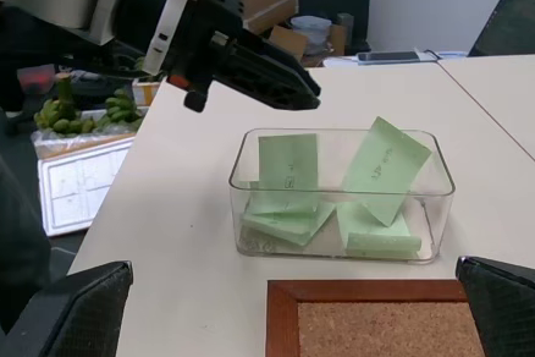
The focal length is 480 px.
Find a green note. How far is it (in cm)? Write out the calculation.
Position in the image: (391, 158)
Edge pixels: (355, 156), (409, 186)
Apparent span = sqrt((409 - 355)**2 + (186 - 156)**2) = 62 px
Real span ~ 4.6 cm
Depth = focal length * real span / apparent span = 480 * 4.6 / 62 = 35.6 cm
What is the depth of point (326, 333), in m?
0.269
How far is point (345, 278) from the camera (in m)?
0.312
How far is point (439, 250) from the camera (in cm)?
32.7
